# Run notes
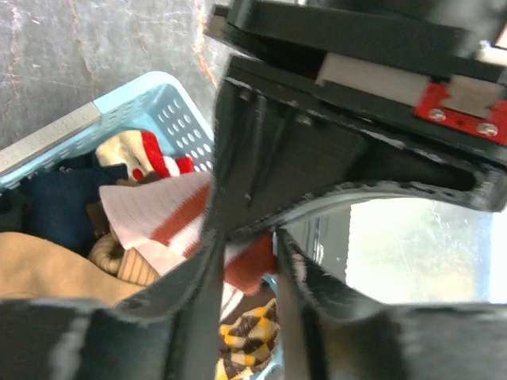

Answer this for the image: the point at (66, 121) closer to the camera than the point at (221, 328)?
yes
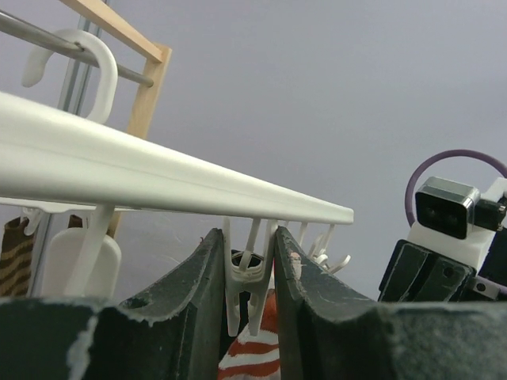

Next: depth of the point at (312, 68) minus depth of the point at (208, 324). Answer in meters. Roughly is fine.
0.56
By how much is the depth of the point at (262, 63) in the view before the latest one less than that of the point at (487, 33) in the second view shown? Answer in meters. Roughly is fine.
0.51
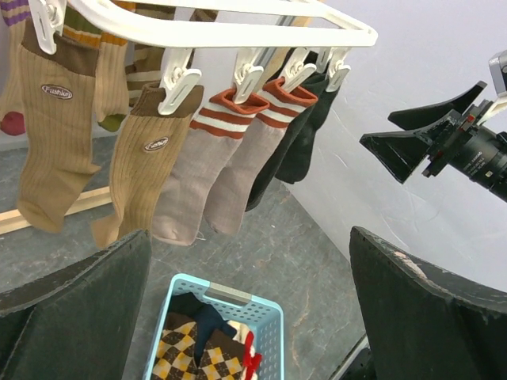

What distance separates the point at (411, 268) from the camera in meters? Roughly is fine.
0.10
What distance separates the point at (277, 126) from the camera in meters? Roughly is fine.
0.39
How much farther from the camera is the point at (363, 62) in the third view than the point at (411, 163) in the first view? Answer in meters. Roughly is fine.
0.72
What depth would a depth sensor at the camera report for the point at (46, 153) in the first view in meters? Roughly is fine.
0.26
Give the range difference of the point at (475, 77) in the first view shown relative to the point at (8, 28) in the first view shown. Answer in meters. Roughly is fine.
-0.22
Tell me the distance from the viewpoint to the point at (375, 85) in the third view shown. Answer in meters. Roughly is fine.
0.81
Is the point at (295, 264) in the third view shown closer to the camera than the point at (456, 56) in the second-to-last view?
no
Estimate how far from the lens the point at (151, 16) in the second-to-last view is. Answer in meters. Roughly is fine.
0.63
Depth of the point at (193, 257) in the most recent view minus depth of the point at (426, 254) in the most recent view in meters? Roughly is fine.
-0.13
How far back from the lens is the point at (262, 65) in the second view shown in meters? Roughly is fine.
0.64
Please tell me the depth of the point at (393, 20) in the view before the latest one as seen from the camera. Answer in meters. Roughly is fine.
0.63
